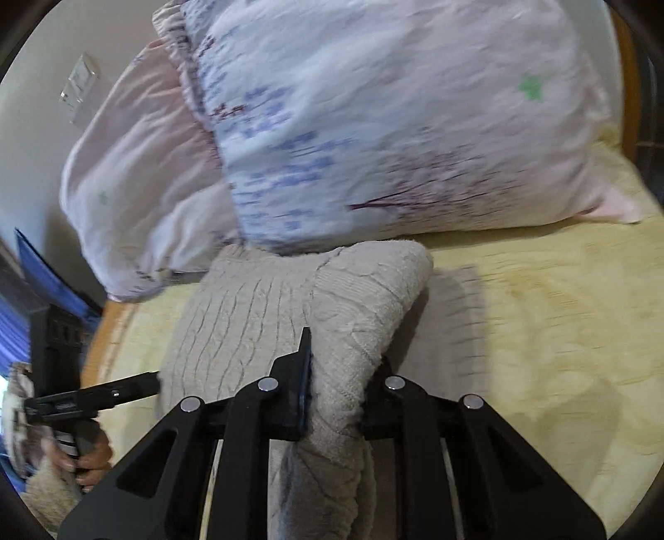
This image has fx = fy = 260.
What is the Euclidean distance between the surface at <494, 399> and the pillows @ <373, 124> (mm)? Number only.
198
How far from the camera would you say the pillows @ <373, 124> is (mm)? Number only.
153
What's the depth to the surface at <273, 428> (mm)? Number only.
63
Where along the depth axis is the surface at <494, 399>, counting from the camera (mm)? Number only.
122
